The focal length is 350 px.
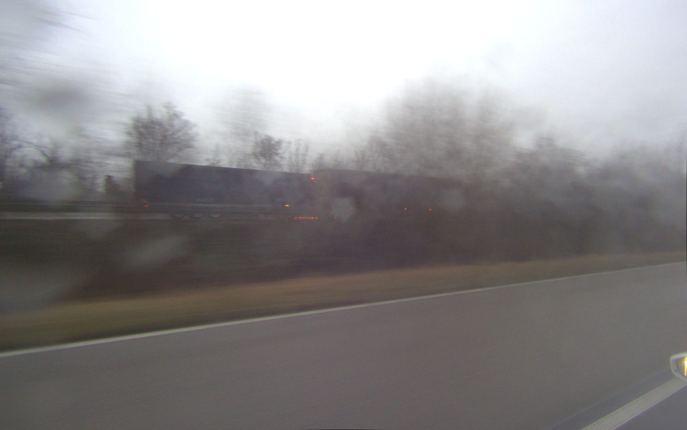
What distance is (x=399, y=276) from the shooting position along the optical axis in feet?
29.4

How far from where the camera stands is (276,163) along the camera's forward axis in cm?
1245

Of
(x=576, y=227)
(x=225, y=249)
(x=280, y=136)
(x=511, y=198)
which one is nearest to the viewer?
(x=225, y=249)

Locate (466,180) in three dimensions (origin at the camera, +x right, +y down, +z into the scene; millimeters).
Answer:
(5004, -1489, 14661)

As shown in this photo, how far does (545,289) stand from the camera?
24.9ft

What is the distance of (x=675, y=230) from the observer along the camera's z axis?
2502 cm

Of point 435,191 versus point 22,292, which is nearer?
point 22,292

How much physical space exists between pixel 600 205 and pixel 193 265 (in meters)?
19.8

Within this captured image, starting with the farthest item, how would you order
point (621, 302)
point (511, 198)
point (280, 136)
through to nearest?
point (511, 198) > point (280, 136) > point (621, 302)

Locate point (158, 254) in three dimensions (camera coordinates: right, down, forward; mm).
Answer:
(-4785, 900, 8993)

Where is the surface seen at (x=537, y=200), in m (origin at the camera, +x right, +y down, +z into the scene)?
(8.85, -0.75, 16.30)

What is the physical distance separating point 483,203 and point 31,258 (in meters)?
15.0

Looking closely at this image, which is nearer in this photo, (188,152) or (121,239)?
(121,239)

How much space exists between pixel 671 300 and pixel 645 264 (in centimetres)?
632

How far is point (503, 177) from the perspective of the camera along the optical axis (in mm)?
15188

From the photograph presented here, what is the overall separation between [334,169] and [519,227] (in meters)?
8.87

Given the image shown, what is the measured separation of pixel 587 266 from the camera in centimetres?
1092

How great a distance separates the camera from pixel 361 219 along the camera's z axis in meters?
12.2

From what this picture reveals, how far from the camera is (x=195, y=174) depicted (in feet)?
42.7

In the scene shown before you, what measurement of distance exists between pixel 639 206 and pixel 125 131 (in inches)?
1061

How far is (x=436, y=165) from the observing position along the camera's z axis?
47.7ft

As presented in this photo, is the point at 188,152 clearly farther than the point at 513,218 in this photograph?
No

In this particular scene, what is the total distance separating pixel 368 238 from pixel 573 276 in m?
6.55
